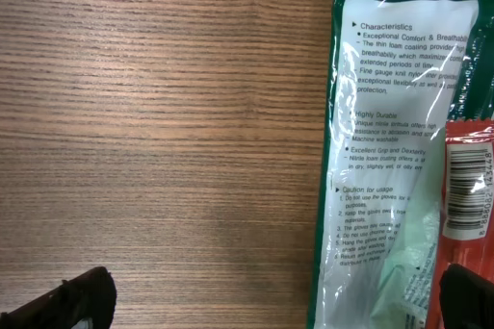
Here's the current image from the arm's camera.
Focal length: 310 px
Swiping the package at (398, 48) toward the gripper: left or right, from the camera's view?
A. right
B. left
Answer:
B. left
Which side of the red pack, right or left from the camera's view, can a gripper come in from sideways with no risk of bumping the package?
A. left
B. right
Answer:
B. right
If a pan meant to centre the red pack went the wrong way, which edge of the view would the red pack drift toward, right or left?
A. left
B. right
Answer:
B. right
